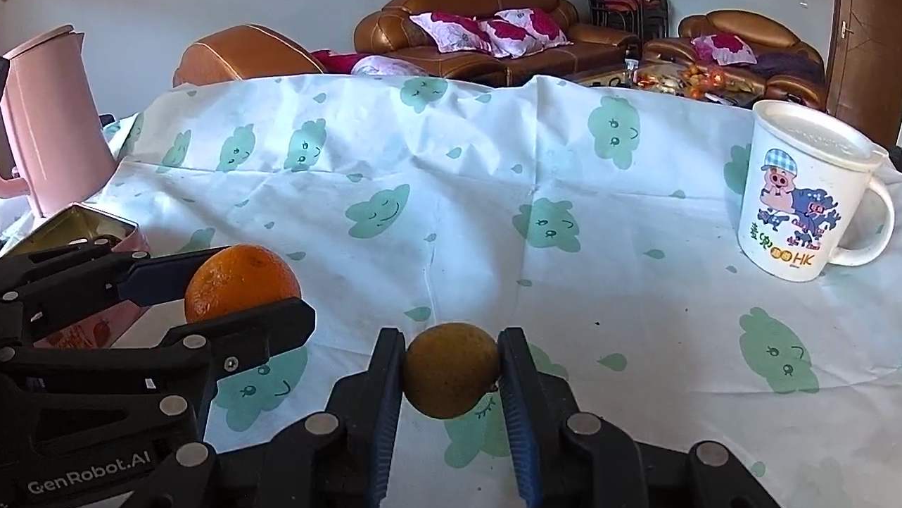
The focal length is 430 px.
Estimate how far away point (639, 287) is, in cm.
22.7
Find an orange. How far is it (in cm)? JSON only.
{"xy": [244, 277], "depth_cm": 13.9}
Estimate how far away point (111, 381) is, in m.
0.081
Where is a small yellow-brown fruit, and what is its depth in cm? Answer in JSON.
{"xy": [451, 362], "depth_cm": 10.5}
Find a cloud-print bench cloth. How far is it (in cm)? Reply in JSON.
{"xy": [576, 216], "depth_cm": 29.0}
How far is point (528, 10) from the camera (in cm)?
286.5
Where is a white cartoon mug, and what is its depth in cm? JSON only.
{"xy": [811, 172], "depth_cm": 17.7}
